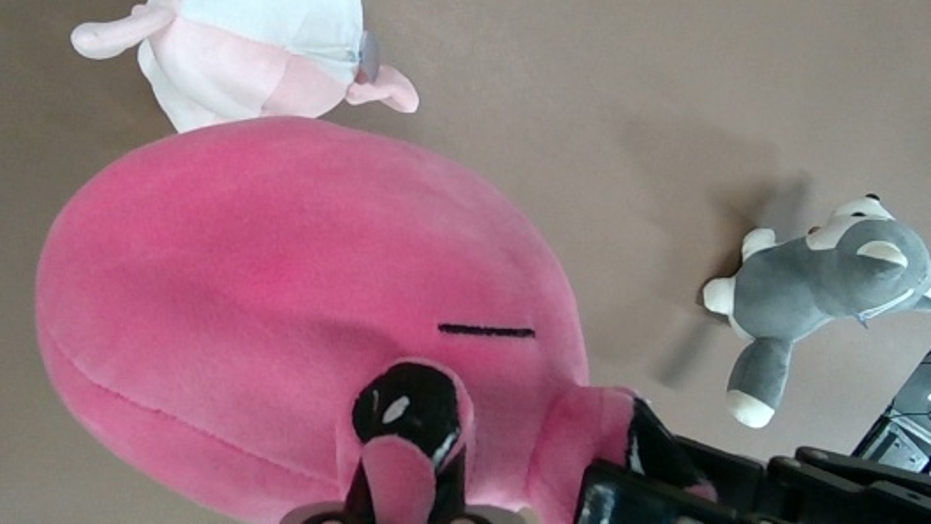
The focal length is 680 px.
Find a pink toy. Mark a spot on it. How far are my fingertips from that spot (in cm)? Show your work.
Where the fingertips would meet: at (413, 504), depth: about 16.4 cm
Pink toy: at (245, 273), depth: about 18.6 cm
Forward = object depth - fingertip depth = 18.6 - 16.4 = 2.2 cm
Right of the fingertips: about -4.7 cm
Down from the fingertips: about -5.5 cm
Total distance = sqrt(forward^2 + right^2 + down^2) = sqrt(2.2^2 + (-4.7)^2 + (-5.5)^2) = 7.6 cm
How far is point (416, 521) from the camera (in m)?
0.12
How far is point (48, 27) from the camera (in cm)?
40.3
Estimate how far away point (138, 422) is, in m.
0.17
